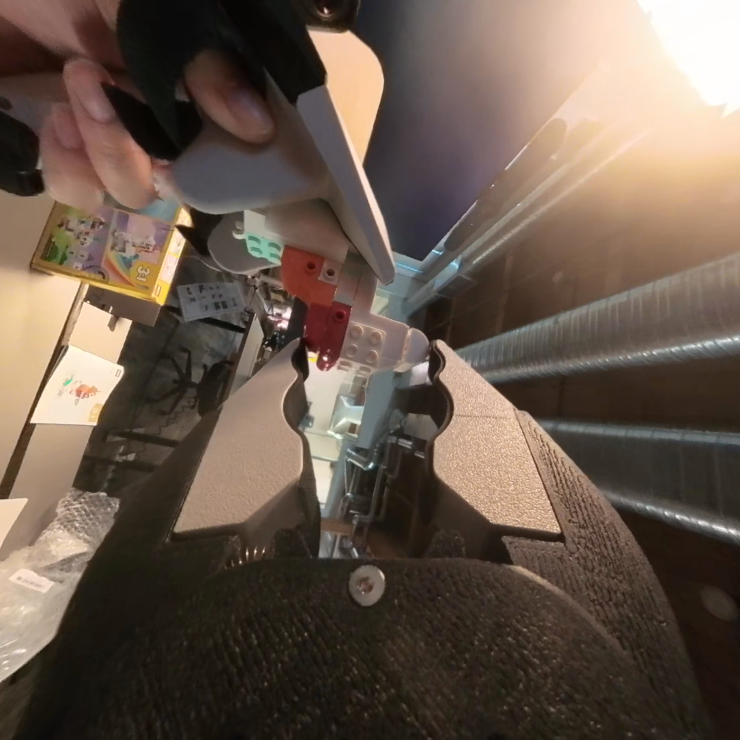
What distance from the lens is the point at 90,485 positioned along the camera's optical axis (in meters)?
2.115

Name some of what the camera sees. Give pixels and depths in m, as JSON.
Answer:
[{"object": "white studded brick", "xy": [366, 342], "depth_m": 0.125}, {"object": "yellow lego box", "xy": [108, 248], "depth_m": 0.418}, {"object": "instruction sheet", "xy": [76, 388], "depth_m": 0.539}]

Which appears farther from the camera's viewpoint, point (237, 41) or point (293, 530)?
point (237, 41)

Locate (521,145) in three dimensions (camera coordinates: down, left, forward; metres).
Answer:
(-1.028, -0.696, 1.424)

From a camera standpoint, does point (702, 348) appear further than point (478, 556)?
Yes

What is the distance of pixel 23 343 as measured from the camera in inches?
16.49

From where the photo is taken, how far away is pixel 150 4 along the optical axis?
0.082 meters

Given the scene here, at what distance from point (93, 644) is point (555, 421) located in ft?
7.851

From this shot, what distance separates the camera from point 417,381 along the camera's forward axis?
434.7cm

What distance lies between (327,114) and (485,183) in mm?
1913

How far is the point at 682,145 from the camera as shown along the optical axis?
1.990 m

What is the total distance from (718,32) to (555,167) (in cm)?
244.8

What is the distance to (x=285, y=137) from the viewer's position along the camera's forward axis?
0.104 m

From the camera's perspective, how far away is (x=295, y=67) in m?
0.095

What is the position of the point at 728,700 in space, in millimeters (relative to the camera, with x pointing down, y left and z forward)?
(1548, -1678, 1454)

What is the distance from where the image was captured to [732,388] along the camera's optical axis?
1.714 m

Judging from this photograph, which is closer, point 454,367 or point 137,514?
point 137,514

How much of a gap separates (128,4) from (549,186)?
318.1 centimetres
